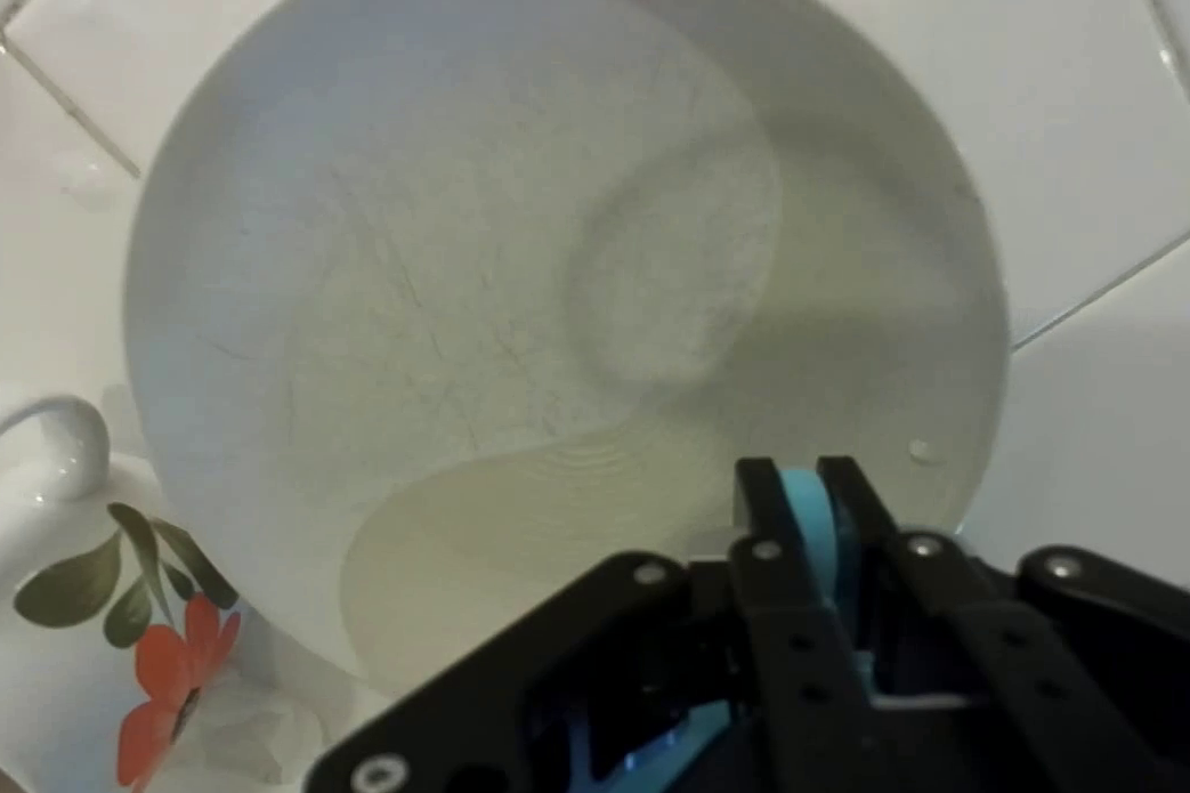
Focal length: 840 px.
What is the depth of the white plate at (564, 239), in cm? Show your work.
True size ≈ 20.4 cm
Edges: (139, 406), (958, 160)
Apparent size = √((958 - 139)² + (406 - 160)²) = 855 px
Depth = focal length · true size / apparent size = 840 · 20.4 / 855 = 20.0 cm
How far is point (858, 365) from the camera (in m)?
0.222
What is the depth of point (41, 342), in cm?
23.4
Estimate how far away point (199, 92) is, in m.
0.175
